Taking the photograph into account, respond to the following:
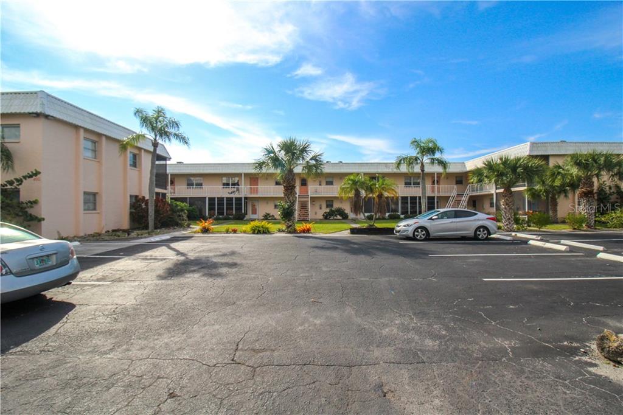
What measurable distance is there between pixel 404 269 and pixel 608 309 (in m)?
3.63

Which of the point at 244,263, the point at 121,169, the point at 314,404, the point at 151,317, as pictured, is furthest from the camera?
the point at 121,169

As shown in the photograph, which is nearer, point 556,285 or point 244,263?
point 556,285

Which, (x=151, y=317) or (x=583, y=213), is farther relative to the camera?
(x=583, y=213)

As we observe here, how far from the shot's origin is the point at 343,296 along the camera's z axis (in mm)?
5469

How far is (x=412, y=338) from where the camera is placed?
3746 mm

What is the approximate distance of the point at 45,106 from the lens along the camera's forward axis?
527 inches

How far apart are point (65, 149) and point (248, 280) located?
14275 mm

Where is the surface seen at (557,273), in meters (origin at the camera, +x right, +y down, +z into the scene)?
(5.89, 1.58, 7.14)

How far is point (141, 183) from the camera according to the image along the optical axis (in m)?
21.5

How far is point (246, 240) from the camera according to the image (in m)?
14.2

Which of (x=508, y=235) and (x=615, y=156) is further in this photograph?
(x=615, y=156)

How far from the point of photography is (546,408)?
98.1 inches

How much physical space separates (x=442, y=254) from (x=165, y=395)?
29.4 feet

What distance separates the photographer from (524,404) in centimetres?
253

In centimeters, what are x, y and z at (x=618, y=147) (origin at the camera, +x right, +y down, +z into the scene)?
(2608, -509, 2534)

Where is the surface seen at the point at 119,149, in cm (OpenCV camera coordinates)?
(-1201, -363, 1866)

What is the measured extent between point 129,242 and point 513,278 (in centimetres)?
1467

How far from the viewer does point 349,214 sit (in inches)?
1294

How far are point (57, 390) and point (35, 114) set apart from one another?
51.6 ft

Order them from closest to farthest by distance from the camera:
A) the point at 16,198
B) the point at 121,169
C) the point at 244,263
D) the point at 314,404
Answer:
the point at 314,404, the point at 244,263, the point at 16,198, the point at 121,169

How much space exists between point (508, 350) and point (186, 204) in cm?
2887

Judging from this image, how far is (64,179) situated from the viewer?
48.1 feet
